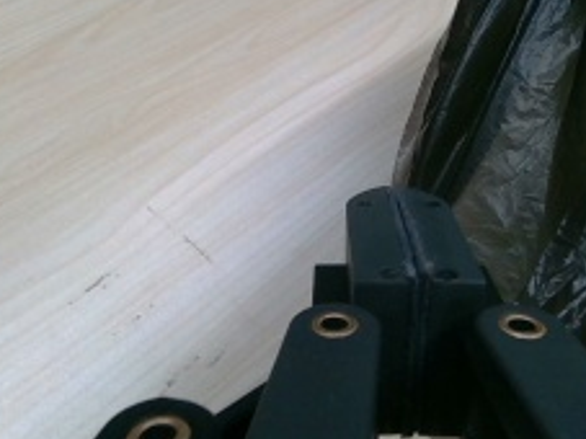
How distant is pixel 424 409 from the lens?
0.277 feet

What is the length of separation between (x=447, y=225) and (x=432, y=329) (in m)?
0.03

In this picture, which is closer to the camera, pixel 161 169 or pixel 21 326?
pixel 21 326

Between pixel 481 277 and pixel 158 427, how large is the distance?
0.161ft

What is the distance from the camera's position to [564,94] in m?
0.16

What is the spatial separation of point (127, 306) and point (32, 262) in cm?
5.0

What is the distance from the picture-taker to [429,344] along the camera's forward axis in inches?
3.26

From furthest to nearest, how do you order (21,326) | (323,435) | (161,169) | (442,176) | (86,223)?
(161,169), (86,223), (21,326), (442,176), (323,435)

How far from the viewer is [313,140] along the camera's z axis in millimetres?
320

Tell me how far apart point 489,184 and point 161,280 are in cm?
16.0

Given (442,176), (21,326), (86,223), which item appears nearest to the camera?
(442,176)

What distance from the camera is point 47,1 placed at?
0.37 metres

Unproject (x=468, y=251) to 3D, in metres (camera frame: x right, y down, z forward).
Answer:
(0.029, 0.005, 0.089)

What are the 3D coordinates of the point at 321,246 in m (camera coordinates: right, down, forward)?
(0.015, 0.013, 0.281)

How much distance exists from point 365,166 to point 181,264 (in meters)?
0.11

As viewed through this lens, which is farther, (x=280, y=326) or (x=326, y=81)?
(x=326, y=81)

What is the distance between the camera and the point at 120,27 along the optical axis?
14.25 inches

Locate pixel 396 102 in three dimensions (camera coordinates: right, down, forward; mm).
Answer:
(65, -74, 344)

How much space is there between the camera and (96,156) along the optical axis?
302 mm

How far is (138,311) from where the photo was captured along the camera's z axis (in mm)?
255

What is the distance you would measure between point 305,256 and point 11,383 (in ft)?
0.44

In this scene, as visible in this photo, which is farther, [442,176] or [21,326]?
[21,326]

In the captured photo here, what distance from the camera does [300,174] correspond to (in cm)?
30.5
